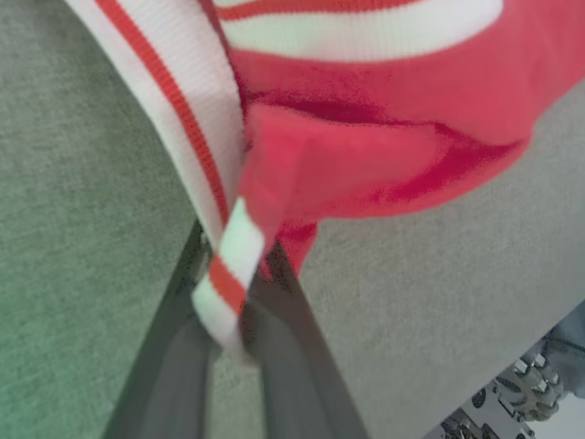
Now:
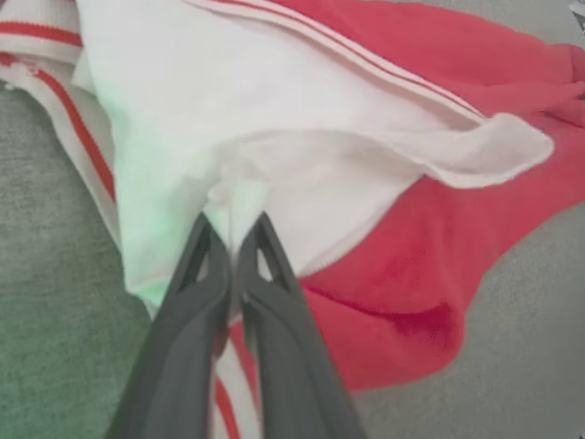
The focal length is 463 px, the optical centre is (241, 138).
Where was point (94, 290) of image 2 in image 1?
[67, 146]
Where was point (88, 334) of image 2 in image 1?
[64, 190]
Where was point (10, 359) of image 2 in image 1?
out of view
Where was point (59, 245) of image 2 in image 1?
[24, 98]
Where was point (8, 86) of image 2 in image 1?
out of view
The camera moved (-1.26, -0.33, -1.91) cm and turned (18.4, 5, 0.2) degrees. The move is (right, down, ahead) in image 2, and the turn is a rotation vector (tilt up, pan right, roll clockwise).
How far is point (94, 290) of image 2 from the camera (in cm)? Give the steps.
Match in image 1: (67, 146)
Lens distortion: small
Without the rotation = (67, 146) rotated by (-18.4, -5, -0.2) degrees = (7, 305)
Shift in x = 7 - 94 = -87 px
Pixels from centre = 7 - 241 = -234 px
Depth = (focal length * move right - pixels from centre * move ahead) / shift = (463 * (-1.26) - (-234) * (-1.91)) / (-87) = (-583.38 - 446.94) / (-87) = -1030.32 / (-87) = 11.8 cm
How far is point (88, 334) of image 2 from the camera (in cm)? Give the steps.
Match in image 1: (64, 190)
Lens distortion: small
Without the rotation = (64, 190) rotated by (-18.4, -5, -0.2) degrees = (-4, 359)
Shift in x = -4 - 88 = -92 px
Pixels from centre = -4 - 241 = -245 px
Depth = (focal length * move right - pixels from centre * move ahead) / shift = (463 * (-1.26) - (-245) * (-1.91)) / (-92) = (-583.38 - 467.95) / (-92) = -1051.33 / (-92) = 11.4 cm
